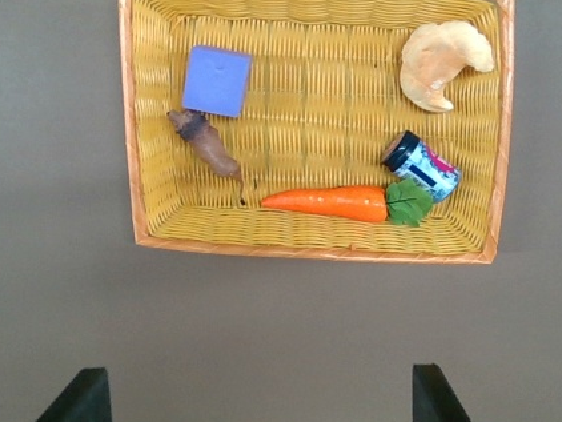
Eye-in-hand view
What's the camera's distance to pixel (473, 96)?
0.540 m
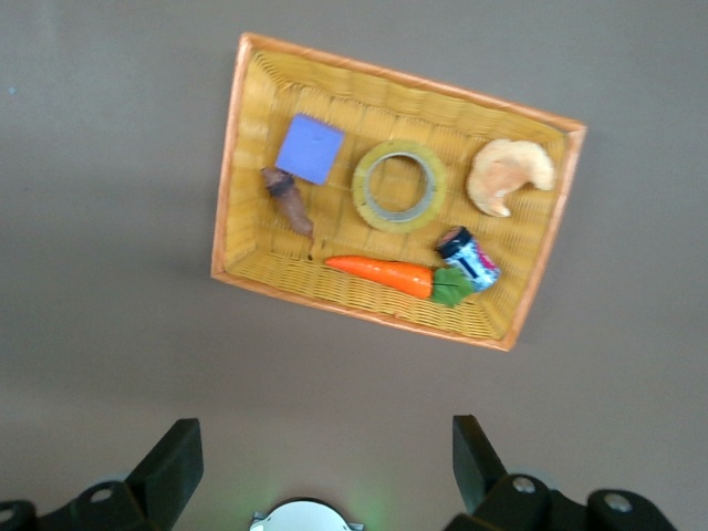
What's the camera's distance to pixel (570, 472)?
0.662 m
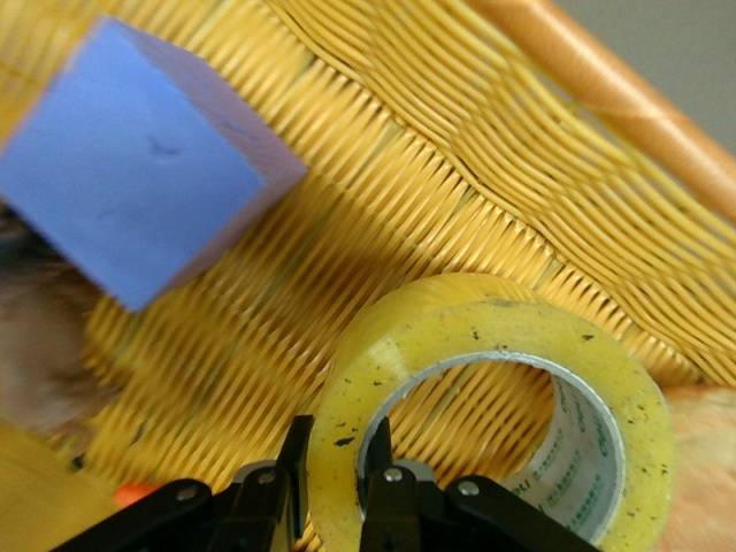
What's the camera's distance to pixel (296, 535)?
0.125 m
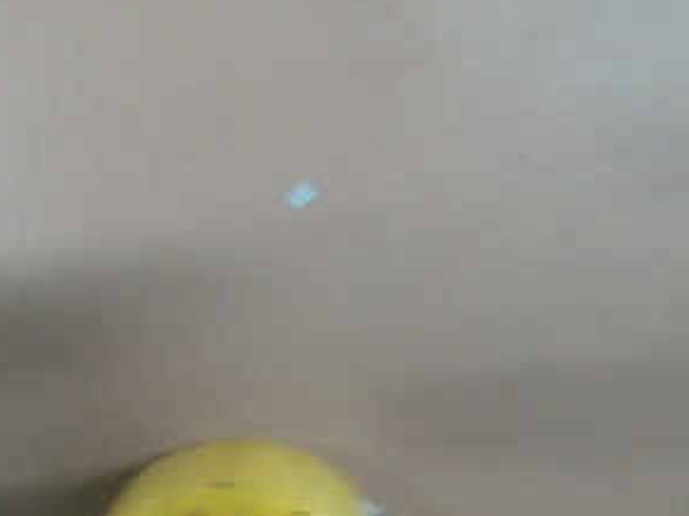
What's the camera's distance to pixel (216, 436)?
0.328 m
